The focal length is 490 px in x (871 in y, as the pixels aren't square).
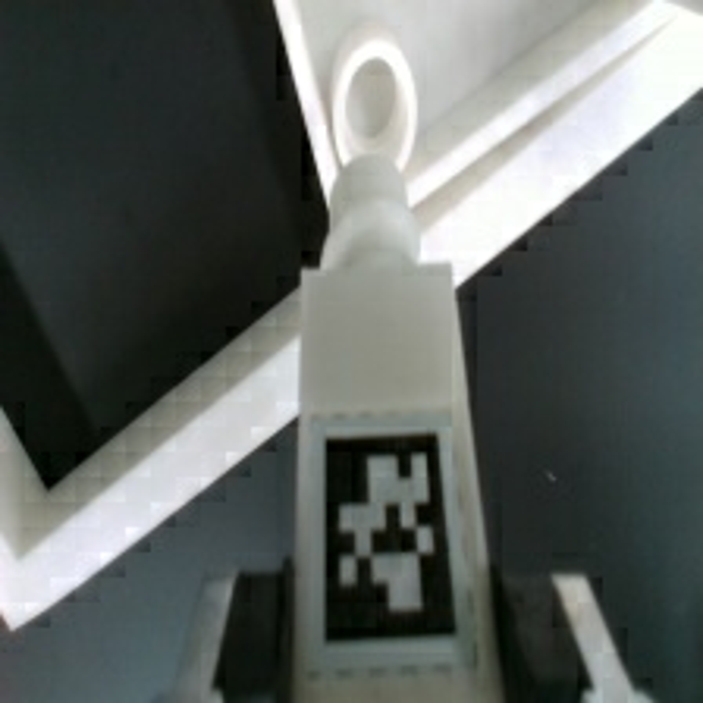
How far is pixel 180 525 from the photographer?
10.70 inches

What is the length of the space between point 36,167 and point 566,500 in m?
0.288

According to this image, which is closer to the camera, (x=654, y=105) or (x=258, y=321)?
(x=654, y=105)

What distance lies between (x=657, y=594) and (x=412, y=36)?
25.7 centimetres

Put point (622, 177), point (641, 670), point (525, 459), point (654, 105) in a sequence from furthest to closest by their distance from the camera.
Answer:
point (641, 670), point (525, 459), point (622, 177), point (654, 105)

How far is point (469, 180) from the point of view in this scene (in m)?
0.206

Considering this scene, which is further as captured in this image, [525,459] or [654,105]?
[525,459]

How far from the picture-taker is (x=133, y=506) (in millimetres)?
231

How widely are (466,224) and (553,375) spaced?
91 millimetres

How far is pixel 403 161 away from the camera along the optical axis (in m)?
0.199

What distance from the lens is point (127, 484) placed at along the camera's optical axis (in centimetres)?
22.7

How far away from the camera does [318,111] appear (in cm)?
19.1

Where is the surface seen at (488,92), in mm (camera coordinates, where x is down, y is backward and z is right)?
(-61, -213, 56)

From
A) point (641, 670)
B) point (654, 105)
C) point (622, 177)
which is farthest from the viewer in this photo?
point (641, 670)

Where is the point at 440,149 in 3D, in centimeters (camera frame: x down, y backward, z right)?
(-4.6, -20.5, 3.5)

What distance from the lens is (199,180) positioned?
0.732 ft

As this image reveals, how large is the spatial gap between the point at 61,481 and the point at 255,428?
11.1cm

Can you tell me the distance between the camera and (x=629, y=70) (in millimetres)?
197

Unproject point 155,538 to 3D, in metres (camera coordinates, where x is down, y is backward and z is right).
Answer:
(0.059, -0.273, -0.110)

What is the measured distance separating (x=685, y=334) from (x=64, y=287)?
31.3 cm

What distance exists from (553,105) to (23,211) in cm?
22.9

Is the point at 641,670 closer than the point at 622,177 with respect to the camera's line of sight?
No

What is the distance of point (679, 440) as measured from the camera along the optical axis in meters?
0.284
